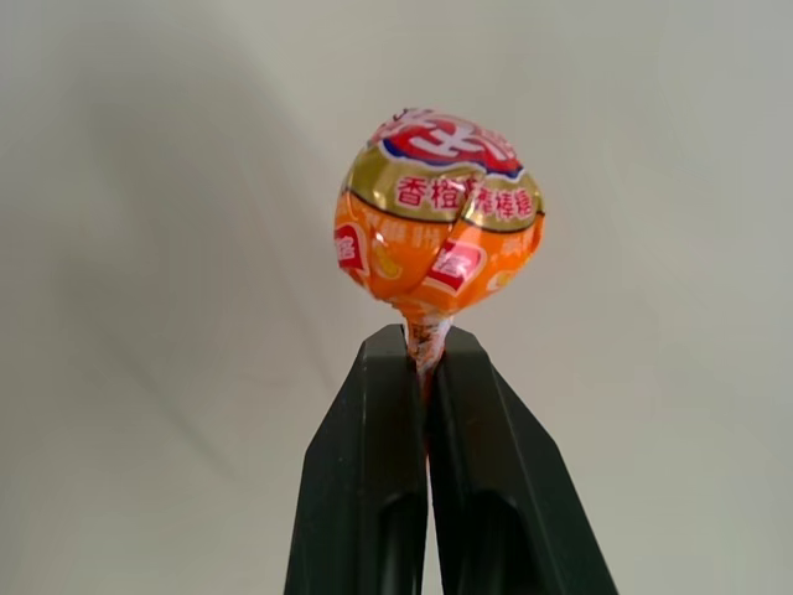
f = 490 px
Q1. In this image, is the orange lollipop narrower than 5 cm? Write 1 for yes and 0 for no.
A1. 1

